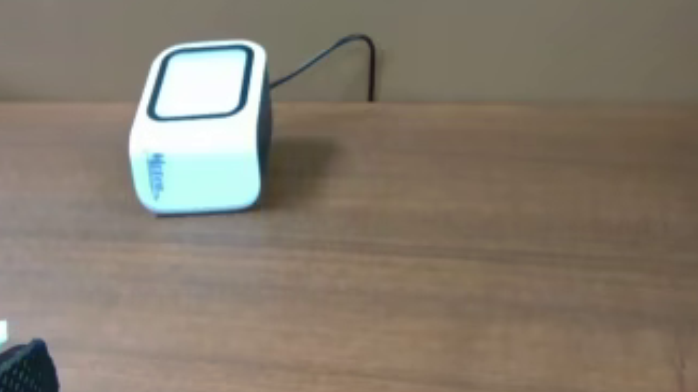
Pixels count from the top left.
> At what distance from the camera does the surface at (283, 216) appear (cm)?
49.2 cm
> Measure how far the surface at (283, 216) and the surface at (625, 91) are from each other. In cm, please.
32.0 cm
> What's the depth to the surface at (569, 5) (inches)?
22.0 in
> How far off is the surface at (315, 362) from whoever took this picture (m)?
0.368 m
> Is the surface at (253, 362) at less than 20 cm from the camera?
no
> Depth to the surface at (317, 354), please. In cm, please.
37.4 cm
